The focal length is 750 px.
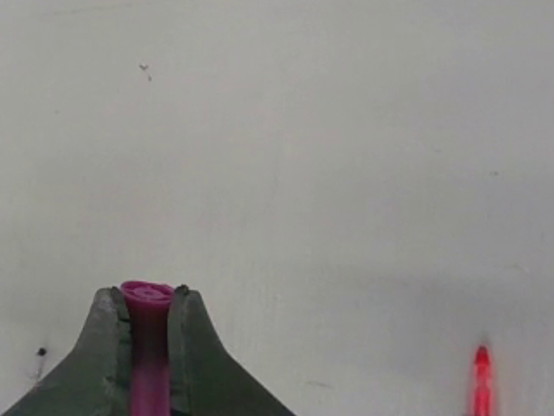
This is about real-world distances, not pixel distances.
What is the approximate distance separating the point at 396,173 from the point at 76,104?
0.173 meters

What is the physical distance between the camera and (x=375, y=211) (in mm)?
316

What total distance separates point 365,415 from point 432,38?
155 mm

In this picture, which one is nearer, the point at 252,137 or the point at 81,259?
the point at 252,137

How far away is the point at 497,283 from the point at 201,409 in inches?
8.98

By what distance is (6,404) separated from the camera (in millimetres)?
370

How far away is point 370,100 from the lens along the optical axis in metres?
0.325

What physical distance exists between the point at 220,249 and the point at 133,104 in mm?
90

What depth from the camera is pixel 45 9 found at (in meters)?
0.404

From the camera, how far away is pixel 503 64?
307 mm

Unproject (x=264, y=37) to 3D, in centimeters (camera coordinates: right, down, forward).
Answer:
(-0.7, -7.9, 34.8)

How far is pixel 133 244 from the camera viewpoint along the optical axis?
35.6 cm

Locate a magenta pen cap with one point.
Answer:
(149, 377)

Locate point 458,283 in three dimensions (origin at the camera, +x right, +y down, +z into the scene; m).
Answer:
(0.068, 0.029, 0.300)

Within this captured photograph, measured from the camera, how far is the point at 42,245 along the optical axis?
0.377 meters

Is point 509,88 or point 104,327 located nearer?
point 104,327

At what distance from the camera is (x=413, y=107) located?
1.042ft

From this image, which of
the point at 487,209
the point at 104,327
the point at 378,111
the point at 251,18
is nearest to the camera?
the point at 104,327
